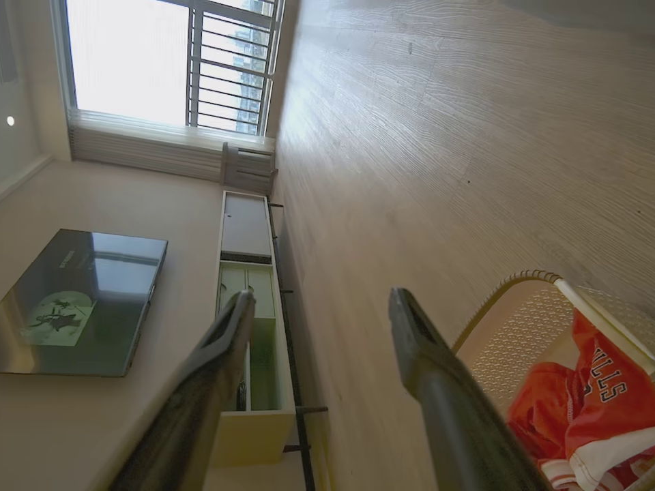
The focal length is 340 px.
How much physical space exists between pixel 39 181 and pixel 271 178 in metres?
2.093

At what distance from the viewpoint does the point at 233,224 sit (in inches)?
90.43

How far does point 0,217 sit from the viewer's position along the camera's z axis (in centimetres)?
239.6

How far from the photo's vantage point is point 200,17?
3177 millimetres

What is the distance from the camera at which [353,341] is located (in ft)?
4.097

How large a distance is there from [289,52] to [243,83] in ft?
2.014

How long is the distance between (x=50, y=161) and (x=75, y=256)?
189.6cm

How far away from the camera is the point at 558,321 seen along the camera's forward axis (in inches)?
16.08

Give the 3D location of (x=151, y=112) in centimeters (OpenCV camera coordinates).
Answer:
(-186.7, -141.8, 349.6)

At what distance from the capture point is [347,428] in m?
1.244

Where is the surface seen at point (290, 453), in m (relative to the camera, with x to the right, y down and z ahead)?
(-0.164, 0.936, 1.500)

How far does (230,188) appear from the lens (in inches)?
134.52

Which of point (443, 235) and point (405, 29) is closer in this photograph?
point (443, 235)

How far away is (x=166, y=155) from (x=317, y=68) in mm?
1988

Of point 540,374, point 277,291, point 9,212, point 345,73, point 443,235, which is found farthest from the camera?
point 9,212

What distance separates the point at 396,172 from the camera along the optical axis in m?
1.018

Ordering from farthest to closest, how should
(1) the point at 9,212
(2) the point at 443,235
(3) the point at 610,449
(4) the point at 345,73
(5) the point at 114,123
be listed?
1. (5) the point at 114,123
2. (1) the point at 9,212
3. (4) the point at 345,73
4. (2) the point at 443,235
5. (3) the point at 610,449

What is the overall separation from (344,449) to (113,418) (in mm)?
1008

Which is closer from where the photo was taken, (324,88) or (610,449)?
(610,449)

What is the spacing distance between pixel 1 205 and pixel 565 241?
3.551m

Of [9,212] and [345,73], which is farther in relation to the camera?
[9,212]

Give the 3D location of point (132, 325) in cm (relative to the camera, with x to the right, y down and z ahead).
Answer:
(-102.2, 42.0, 172.4)

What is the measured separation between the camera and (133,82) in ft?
10.988
